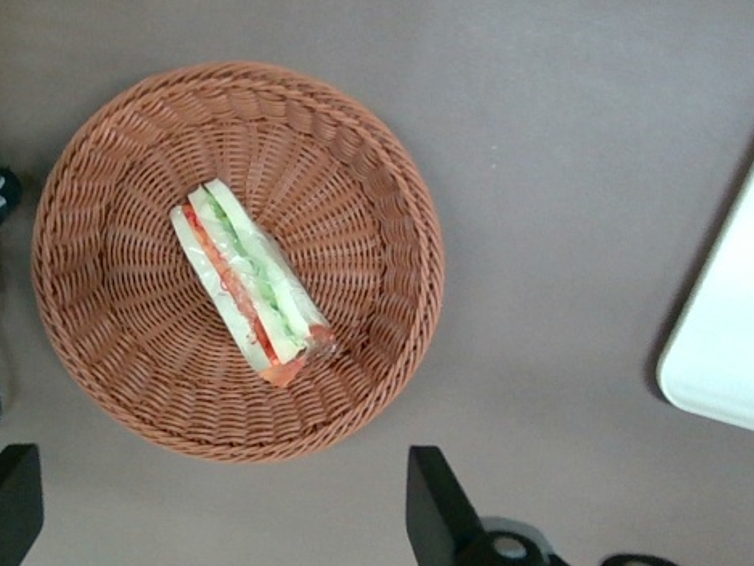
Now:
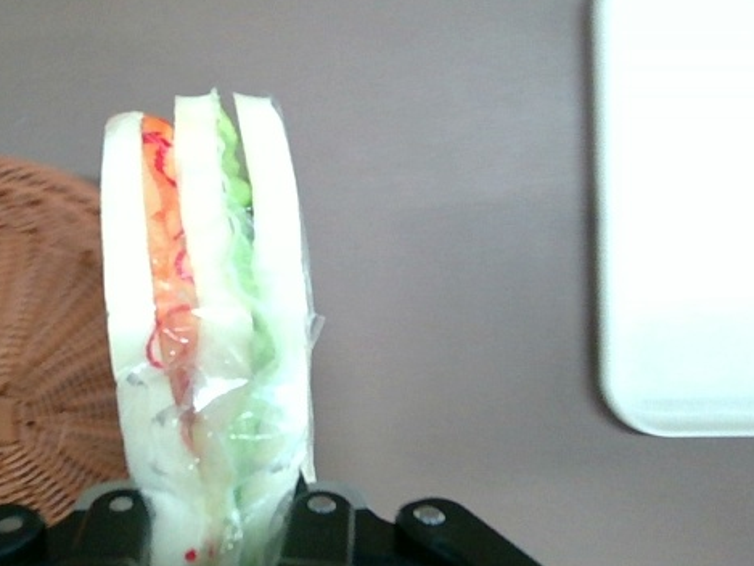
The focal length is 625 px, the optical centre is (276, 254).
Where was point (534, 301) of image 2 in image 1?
[639, 297]
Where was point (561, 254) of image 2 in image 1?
[672, 272]
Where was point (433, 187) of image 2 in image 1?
[607, 197]
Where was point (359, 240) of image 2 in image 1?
[539, 217]
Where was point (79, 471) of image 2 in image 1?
hidden
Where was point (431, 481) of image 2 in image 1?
[518, 390]
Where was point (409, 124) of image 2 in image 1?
[610, 146]
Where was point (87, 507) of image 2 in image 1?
on the gripper
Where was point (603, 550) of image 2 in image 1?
[608, 462]
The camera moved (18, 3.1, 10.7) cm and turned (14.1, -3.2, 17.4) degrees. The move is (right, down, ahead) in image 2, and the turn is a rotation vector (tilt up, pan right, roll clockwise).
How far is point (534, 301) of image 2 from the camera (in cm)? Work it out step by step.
Same point in image 1: (639, 297)
Lens distortion: small
Without the rotation = (639, 297) rotated by (-14.1, 3.2, -17.4) degrees = (717, 333)
Shift in x = 717 - 534 = 183 px
Pixels from centre = 717 - 276 = 441 px
Depth = (focal length · move right - pixels from centre · move ahead) / shift = (625 · 18 - 441 · 10.7) / 183 = (11250 - 4718.7) / 183 = 6531.3 / 183 = 35.7 cm
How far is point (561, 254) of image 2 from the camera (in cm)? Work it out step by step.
Same point in image 1: (672, 272)
Lens distortion: small
Without the rotation = (672, 272) rotated by (-14.1, 3.2, -17.4) degrees = (739, 298)
Shift in x = 739 - 561 = 178 px
Pixels from centre = 739 - 276 = 463 px
Depth = (focal length · move right - pixels from centre · move ahead) / shift = (625 · 18 - 463 · 10.7) / 178 = (11250 - 4954.1) / 178 = 6295.9 / 178 = 35.4 cm
